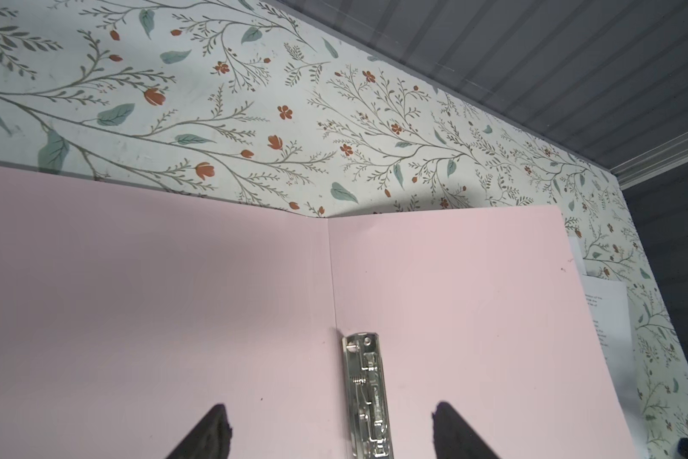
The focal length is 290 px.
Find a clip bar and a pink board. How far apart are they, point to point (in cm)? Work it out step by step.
Clip bar: pixel (367, 399), depth ≈ 22.4 cm
Pink board: pixel (143, 288), depth ≈ 19.7 cm
Offset in the image plane ≈ 17.8 cm
Depth offset = 22.4 - 19.7 = 2.7 cm
Straight-line distance = sqrt(offset in the image plane^2 + depth offset^2) = sqrt(17.8^2 + 2.7^2) = 18.0 cm
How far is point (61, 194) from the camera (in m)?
0.20
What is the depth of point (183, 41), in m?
0.27
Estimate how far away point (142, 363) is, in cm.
18.4
